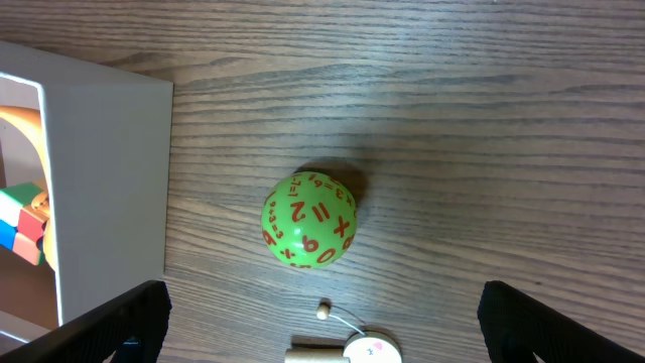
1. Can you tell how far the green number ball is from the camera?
19.5 cm.
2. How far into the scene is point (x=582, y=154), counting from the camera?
20.7 cm.
